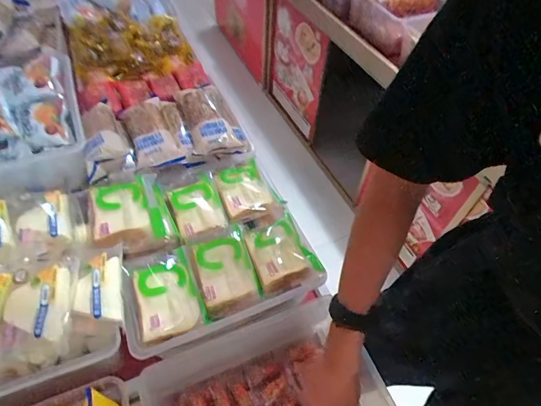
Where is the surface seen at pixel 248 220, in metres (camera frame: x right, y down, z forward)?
(-0.036, 0.030, 0.600)

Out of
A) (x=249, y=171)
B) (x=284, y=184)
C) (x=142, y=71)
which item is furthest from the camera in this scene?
(x=284, y=184)

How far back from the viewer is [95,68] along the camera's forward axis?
0.707 meters

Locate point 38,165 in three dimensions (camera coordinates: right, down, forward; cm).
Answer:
(-33.7, -5.4, 52.3)

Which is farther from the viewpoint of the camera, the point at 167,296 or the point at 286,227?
the point at 286,227

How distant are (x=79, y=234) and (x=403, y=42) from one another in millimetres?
1000

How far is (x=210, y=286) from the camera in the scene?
52.1 centimetres

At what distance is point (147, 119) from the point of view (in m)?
0.639

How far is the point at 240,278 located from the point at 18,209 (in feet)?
1.160

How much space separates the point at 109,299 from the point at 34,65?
1.344 ft

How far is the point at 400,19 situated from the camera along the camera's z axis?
40.99 inches

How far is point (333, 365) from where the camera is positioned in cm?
44.8

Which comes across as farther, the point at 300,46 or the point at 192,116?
the point at 300,46

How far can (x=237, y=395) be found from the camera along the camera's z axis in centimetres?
53.1

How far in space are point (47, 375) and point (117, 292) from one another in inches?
4.67

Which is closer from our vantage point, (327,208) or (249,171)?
(249,171)

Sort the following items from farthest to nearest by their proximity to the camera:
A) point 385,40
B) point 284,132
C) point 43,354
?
point 284,132, point 385,40, point 43,354

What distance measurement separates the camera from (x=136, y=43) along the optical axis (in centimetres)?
78.7

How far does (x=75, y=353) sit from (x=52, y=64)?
464mm

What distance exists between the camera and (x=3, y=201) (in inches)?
20.77

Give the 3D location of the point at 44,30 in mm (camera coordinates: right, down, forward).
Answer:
(-423, -324, 675)

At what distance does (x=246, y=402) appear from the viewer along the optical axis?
1.712 feet

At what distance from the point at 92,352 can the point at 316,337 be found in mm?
329
